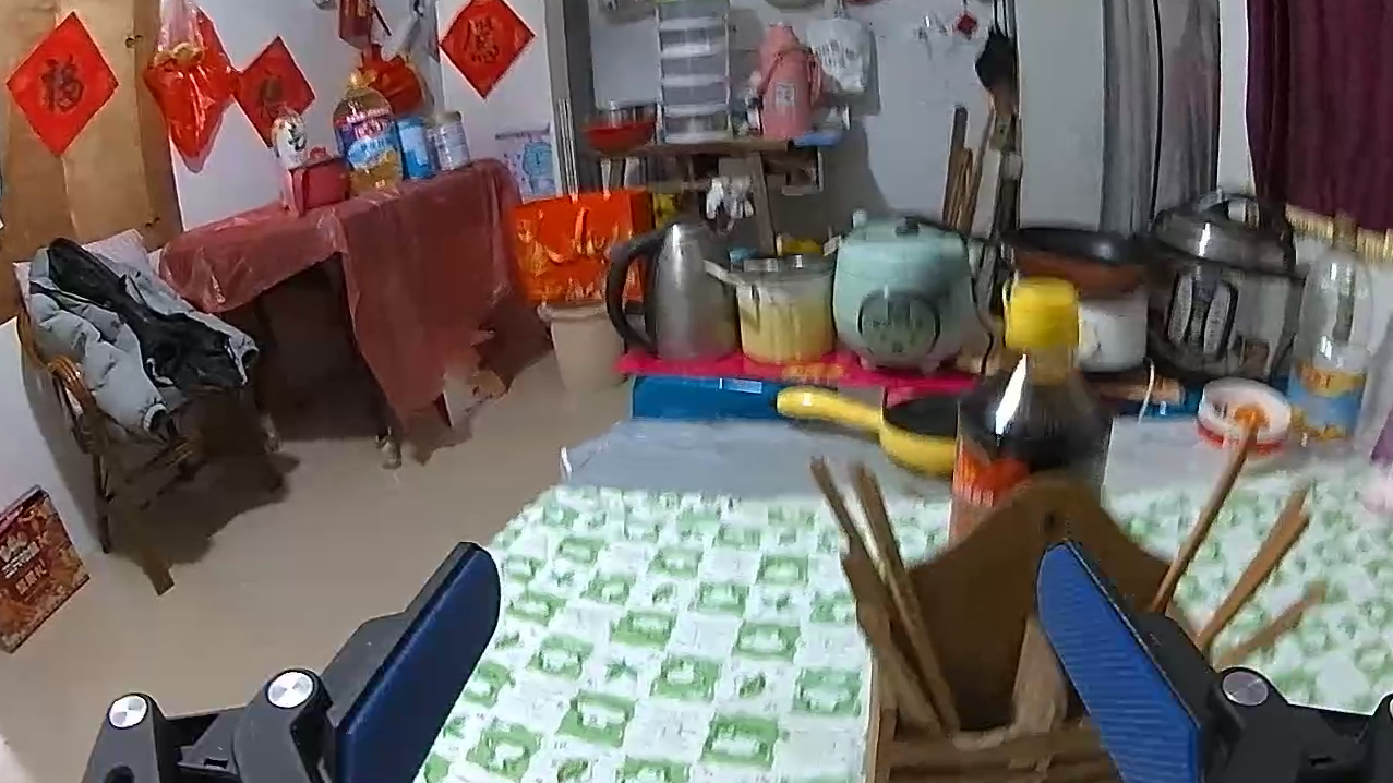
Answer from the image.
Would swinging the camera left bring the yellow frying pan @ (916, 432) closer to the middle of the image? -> No
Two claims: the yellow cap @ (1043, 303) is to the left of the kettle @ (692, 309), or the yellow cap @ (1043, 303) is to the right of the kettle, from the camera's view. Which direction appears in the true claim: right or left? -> Right
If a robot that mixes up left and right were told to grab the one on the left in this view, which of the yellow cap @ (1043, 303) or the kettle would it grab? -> The yellow cap
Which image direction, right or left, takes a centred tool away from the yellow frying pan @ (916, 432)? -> Left
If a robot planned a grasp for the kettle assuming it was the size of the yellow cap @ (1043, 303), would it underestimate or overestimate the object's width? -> Underestimate
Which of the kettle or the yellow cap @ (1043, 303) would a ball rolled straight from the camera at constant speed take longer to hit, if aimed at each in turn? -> The kettle
